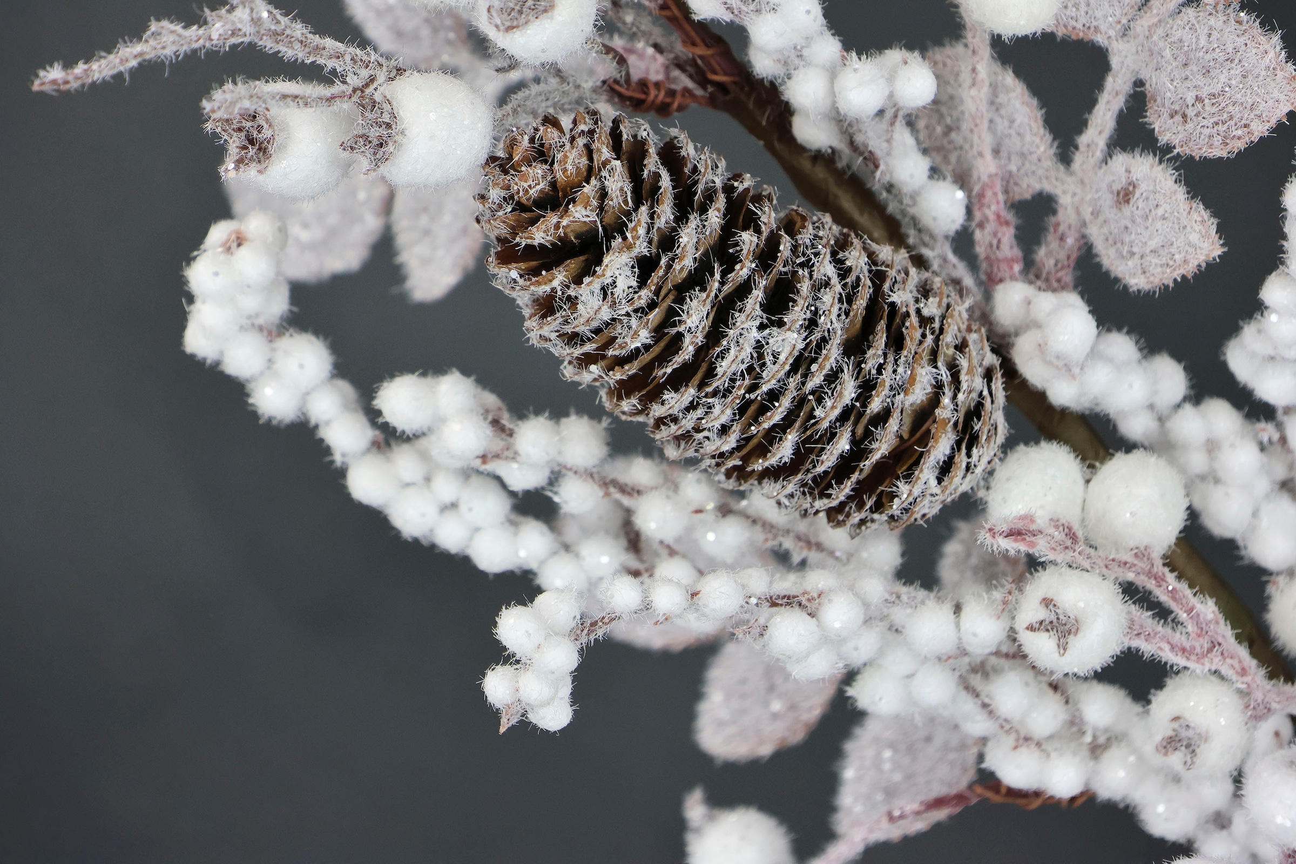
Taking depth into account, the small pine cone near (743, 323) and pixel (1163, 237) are 6.7 cm apart.
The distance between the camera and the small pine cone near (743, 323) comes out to 18.0 cm.
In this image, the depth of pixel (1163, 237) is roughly 20.7 cm.
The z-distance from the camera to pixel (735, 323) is 18.1 cm.
